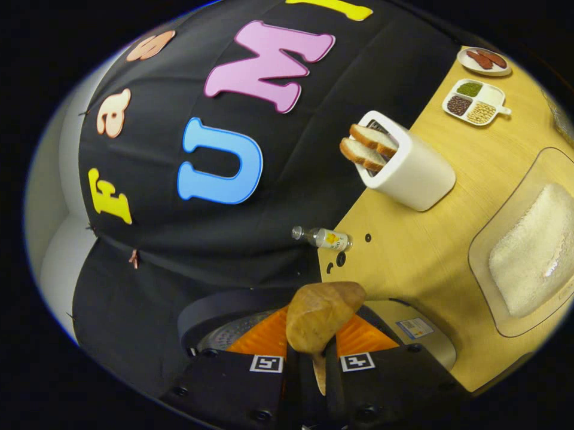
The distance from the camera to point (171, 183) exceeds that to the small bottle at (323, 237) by 8.0 centimeters.
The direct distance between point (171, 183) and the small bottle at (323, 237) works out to 57.4 centimeters.
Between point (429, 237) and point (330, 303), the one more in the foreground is point (330, 303).
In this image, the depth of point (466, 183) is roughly 24.0 centimeters.
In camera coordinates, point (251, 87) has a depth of 42.1 centimeters.
